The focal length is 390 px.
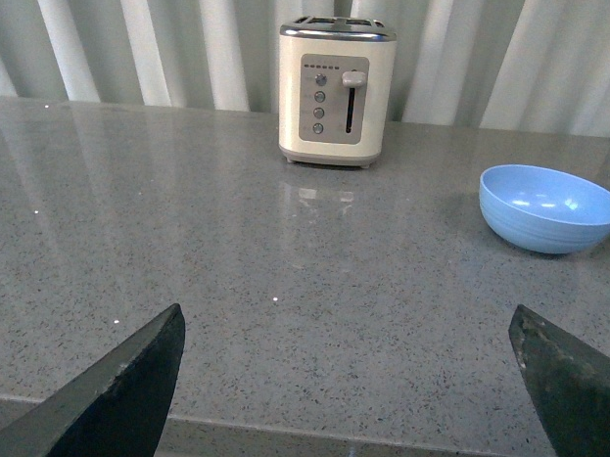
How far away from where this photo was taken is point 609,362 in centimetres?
7.7

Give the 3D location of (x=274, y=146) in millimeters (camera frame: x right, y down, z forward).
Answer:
(-50, -136, 651)

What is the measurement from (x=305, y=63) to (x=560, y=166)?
442 millimetres

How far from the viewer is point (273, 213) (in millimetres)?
453

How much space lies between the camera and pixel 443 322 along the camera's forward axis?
0.309m

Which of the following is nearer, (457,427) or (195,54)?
(457,427)

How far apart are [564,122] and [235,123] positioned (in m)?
0.654

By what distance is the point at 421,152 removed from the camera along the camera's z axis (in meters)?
0.652

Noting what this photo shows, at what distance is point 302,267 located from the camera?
0.366 metres

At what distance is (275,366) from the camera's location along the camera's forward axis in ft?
0.880

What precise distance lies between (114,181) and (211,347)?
0.335 meters

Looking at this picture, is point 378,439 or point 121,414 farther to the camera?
point 378,439

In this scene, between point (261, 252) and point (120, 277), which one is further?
point (261, 252)

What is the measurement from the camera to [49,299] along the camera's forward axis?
31.8 centimetres

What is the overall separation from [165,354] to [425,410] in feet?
0.683

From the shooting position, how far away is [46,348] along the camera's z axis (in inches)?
10.83

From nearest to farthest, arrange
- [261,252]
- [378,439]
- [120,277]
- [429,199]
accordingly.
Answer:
[378,439], [120,277], [261,252], [429,199]

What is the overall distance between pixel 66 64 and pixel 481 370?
919 mm

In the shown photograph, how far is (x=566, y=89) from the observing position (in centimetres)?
74.1

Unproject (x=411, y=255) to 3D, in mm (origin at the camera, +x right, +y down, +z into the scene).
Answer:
(107, 27, 389)

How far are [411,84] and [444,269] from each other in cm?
51.0

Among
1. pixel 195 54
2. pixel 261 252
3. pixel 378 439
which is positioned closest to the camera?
pixel 378 439

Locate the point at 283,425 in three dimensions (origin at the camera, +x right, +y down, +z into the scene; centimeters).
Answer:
(-1.3, 11.9, 23.3)
